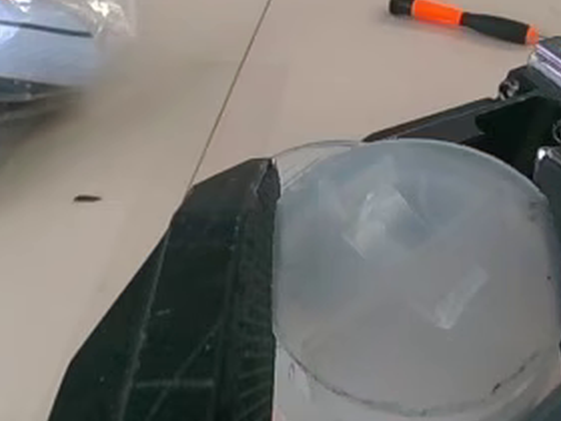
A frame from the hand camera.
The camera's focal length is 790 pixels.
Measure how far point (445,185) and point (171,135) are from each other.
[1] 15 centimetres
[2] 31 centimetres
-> [2]
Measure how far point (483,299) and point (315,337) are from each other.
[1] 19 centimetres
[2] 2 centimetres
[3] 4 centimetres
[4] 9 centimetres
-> [2]
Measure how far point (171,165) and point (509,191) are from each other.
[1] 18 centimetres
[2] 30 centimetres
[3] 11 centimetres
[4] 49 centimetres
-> [2]
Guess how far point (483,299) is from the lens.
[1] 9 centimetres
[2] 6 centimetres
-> [1]
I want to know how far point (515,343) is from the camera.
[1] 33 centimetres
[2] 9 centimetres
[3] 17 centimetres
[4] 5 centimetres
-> [2]
